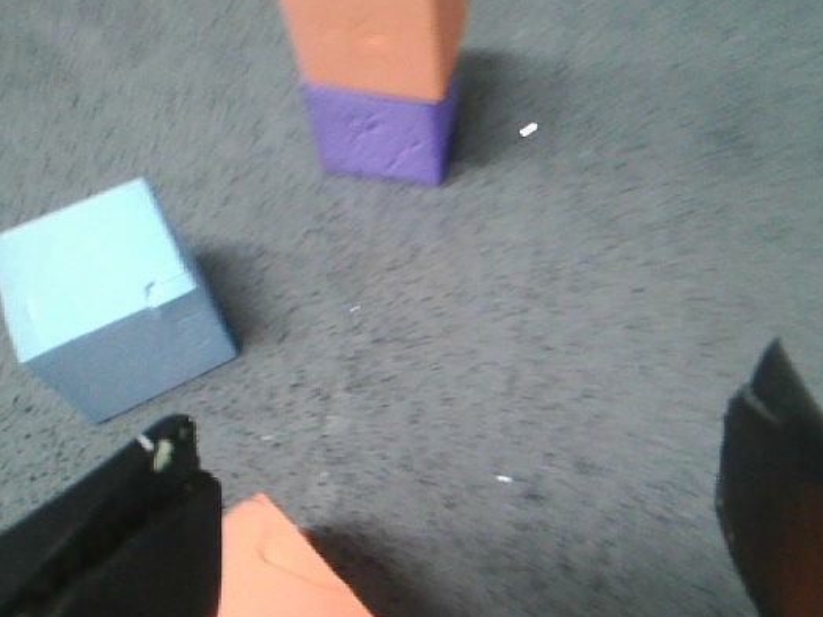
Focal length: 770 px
gripper has to go left to reach the notched blue block? Yes or no? Yes
At what distance from the camera does the notched blue block appear (millimeters)? 280
